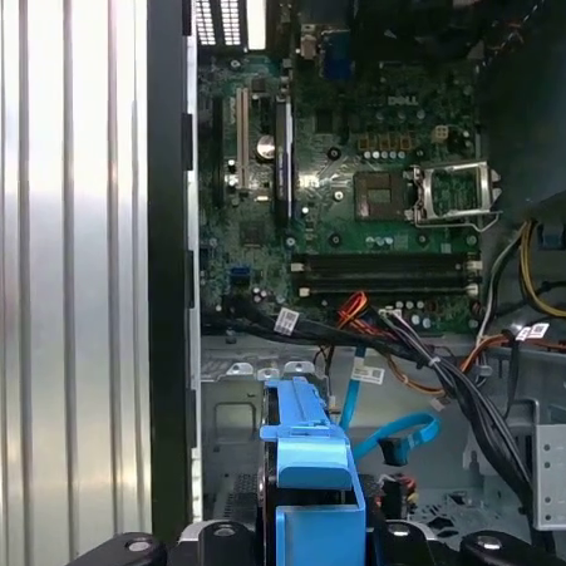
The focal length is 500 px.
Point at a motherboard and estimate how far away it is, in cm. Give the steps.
Location: (344, 181)
Edge pixels: (344, 32), (344, 300)
Size in pixels = 300 − 32 = 268 px
True size ≈ 21.9 cm
Depth = focal length × true size / size in pixels = 500 × 21.9 / 268 = 40.9 cm
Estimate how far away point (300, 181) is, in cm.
43.4
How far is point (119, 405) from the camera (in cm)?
45.0
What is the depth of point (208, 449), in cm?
43.9
